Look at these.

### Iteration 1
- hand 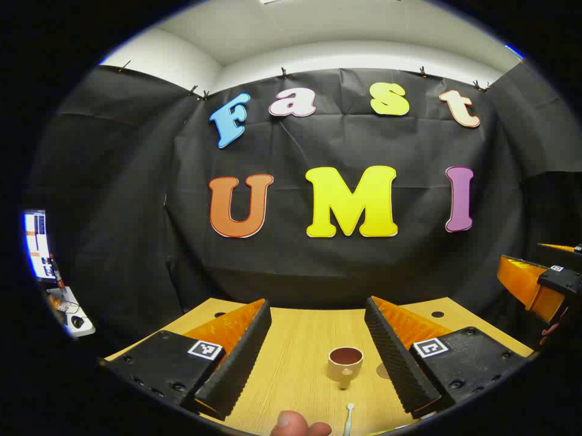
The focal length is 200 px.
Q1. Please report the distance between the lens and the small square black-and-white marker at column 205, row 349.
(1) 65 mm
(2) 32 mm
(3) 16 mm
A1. 1


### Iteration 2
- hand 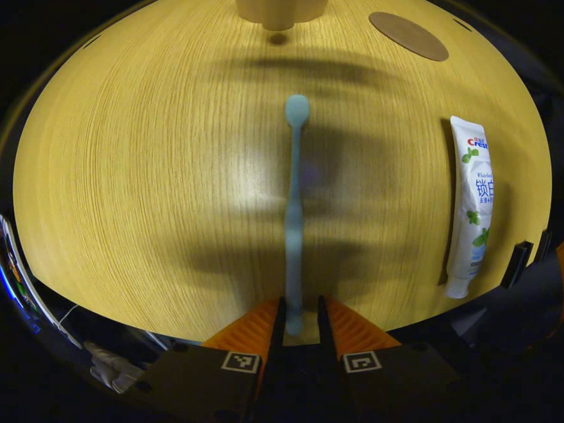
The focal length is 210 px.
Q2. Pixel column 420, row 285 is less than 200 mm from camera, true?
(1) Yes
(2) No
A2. 1

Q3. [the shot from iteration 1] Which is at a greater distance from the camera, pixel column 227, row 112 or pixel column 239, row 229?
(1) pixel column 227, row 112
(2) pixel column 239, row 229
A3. 1

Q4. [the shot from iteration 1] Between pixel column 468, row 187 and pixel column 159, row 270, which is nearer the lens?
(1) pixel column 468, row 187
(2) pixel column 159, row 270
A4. 1

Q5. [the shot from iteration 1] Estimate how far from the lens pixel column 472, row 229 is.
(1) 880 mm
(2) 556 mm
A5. 2

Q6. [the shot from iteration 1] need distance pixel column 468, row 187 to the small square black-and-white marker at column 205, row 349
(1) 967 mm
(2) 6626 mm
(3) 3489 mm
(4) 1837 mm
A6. 1

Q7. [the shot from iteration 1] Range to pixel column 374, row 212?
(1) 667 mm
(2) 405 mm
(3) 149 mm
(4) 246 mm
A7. 1

